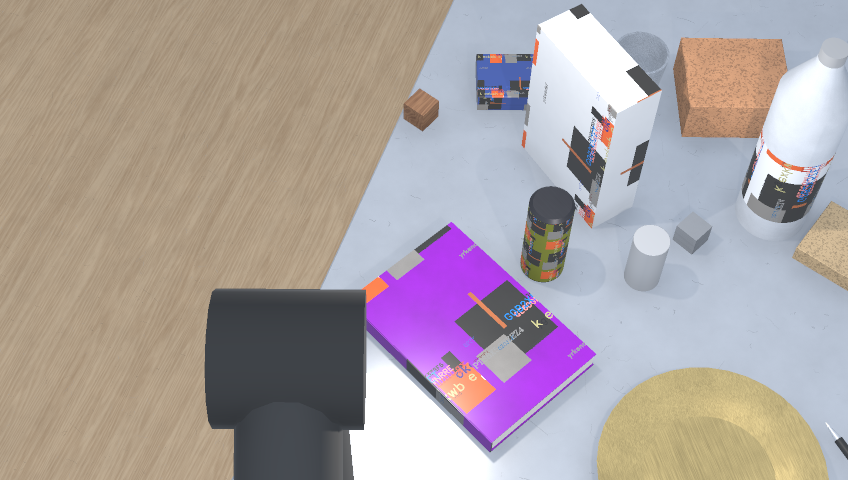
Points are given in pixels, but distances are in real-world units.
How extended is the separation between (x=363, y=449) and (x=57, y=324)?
4.245ft

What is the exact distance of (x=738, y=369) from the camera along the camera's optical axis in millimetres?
1657

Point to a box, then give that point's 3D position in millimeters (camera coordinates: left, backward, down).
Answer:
(726, 85), at (-386, -1809, -197)

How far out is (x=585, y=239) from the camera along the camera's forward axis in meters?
1.752

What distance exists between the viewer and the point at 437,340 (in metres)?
1.640

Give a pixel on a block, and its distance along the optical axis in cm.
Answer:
(421, 109), 181.7 cm

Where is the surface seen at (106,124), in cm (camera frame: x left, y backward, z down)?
(66.8, -298.2, -24.3)

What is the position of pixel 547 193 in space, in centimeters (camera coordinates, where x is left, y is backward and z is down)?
(-14.1, -162.5, -5.3)

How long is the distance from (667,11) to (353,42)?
1265 millimetres

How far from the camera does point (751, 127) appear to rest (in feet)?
5.988

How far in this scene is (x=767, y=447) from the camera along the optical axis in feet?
5.242

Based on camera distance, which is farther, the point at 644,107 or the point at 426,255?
the point at 426,255

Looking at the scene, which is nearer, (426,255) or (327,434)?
(327,434)

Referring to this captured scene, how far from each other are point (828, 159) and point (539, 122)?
0.348 metres

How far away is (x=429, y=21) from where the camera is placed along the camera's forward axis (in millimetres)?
3160

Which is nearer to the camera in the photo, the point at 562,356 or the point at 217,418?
the point at 217,418

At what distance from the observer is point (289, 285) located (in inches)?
109.28

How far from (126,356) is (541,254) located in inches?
49.38

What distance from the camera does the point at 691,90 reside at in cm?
180.3
